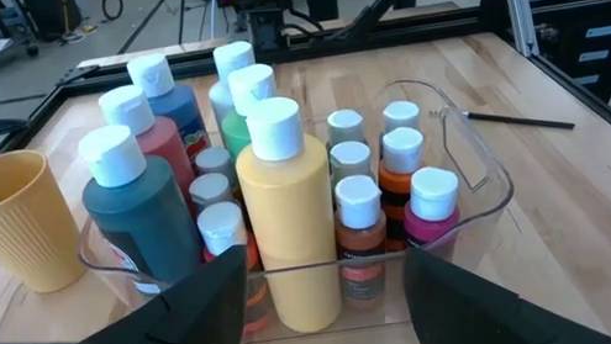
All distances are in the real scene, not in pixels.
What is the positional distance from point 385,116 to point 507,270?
0.149m

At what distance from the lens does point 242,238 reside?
0.238 metres

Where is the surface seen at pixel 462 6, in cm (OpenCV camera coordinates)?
(29.5, -31.1, 78.0)

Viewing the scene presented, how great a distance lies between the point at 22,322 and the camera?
0.315 metres

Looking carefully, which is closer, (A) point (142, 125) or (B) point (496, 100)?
(A) point (142, 125)

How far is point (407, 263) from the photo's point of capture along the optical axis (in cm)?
10.3

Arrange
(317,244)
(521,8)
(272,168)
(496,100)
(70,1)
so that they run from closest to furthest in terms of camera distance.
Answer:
(272,168), (317,244), (496,100), (521,8), (70,1)

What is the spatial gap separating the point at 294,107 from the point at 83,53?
3.919 meters

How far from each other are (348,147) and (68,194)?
35.6 cm

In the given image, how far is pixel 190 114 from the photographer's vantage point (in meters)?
0.294

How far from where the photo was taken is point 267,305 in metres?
0.255

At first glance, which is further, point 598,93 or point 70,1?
point 70,1

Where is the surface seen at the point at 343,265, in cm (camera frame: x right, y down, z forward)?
(2.1, 5.3, 22.4)

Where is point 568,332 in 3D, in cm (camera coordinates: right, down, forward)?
(4.1, 2.5, 6.2)

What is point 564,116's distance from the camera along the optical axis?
0.456m

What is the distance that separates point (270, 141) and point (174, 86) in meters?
0.133

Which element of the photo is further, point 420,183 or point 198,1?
point 198,1

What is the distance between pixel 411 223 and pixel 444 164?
8.3cm

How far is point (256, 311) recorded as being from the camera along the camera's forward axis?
256mm

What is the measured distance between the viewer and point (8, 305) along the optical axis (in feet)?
1.084

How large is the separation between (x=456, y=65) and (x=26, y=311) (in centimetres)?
59.2

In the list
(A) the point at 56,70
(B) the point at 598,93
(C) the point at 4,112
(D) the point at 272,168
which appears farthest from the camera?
(A) the point at 56,70

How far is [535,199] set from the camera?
0.361 metres
